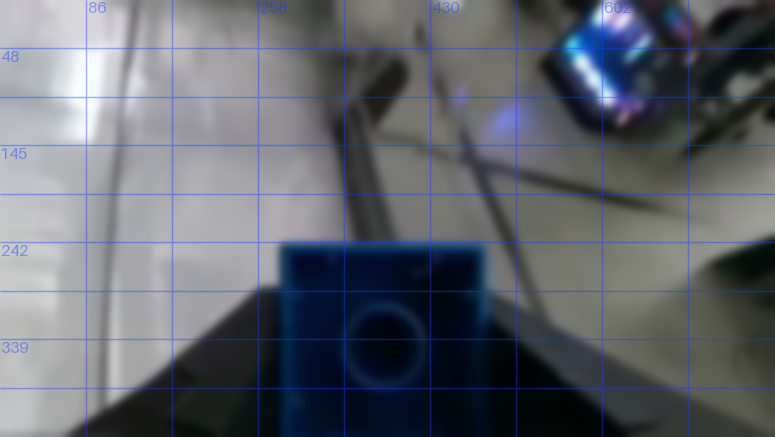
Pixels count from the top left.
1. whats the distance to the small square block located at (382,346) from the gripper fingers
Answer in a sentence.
I estimate 0.7 in.
